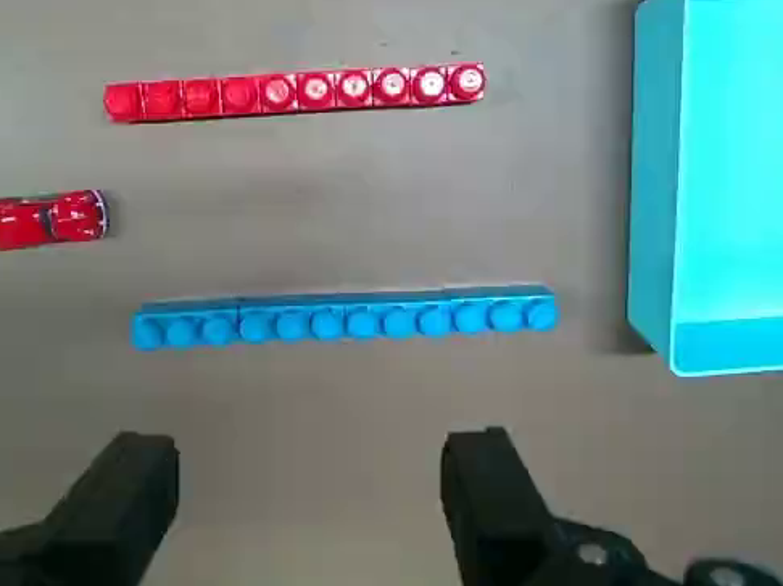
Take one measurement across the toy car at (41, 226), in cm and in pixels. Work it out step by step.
Actual span ≈ 4.2 cm
Edge pixels: (38, 196), (43, 244)
Span in the image = √((43 − 38)² + (244 − 196)²) = 48 px
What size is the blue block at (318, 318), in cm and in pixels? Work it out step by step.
Actual span ≈ 37.1 cm
Edge pixels: (132, 327), (555, 307)
Span in the image = √((555 − 132)² + (327 − 307)²) = 423 px
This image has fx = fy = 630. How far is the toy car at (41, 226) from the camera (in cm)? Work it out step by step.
Depth = focal length × actual span / span in the image = 630 × 4.2 / 48 = 55.1 cm
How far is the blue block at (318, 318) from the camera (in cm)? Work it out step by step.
Depth = focal length × actual span / span in the image = 630 × 37.1 / 423 = 55.3 cm
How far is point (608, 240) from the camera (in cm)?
58.3
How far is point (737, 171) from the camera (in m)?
0.57
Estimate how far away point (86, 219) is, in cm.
53.9
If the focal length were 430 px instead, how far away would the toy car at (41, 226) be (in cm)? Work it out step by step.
Depth = focal length × actual span / span in the image = 430 × 4.2 / 48 = 37.6 cm
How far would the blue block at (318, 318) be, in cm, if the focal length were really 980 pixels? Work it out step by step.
Depth = focal length × actual span / span in the image = 980 × 37.1 / 423 = 86.0 cm
